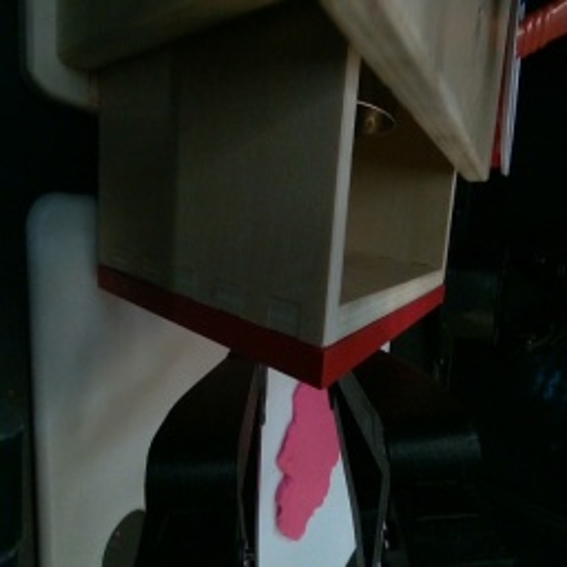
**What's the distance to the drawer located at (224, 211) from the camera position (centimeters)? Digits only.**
8.2

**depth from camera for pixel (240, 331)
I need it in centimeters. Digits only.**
8.2

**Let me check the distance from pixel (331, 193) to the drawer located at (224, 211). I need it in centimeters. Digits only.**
2.8

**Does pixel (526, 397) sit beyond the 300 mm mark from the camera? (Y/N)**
Y

